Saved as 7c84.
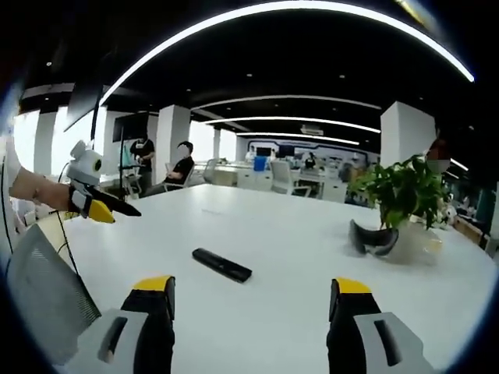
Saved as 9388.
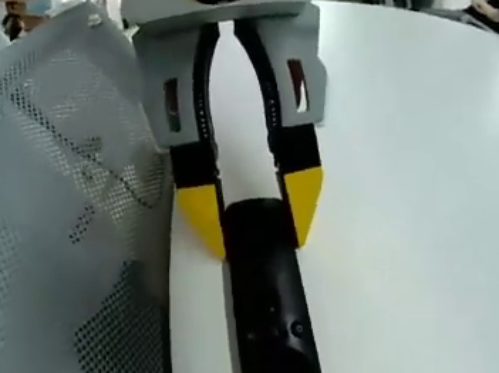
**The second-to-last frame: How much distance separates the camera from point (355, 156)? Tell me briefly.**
From the lens, point (355, 156) is about 4.79 m away.

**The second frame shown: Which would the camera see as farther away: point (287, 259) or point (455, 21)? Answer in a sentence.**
Between point (287, 259) and point (455, 21), the greater distance from the camera belongs to point (455, 21).

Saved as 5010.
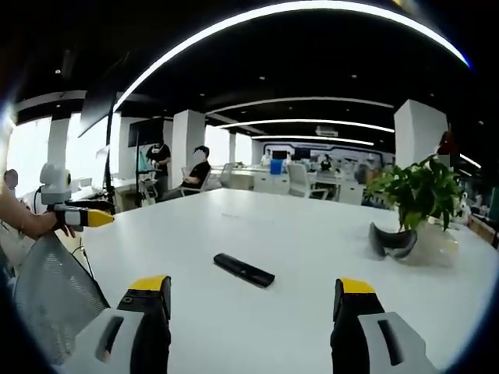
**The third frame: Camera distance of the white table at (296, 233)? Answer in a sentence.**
The estimated depth of the white table at (296, 233) from the camera is 0.54 m.

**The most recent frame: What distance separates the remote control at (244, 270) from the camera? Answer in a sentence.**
The remote control at (244, 270) lies at roughly 0.33 m from the camera.

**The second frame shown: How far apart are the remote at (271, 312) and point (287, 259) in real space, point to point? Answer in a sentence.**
Going straight from the remote at (271, 312) to point (287, 259) covers 0.04 m.

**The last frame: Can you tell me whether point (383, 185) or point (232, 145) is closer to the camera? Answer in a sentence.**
From the camera's viewpoint, the closer of point (383, 185) and point (232, 145) is point (383, 185).

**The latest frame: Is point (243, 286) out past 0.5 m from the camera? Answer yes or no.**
No.

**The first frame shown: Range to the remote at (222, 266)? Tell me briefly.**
The scene depth at the remote at (222, 266) is 0.33 m.

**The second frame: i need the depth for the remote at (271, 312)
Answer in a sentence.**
The estimated depth of the remote at (271, 312) from the camera is 0.14 m.

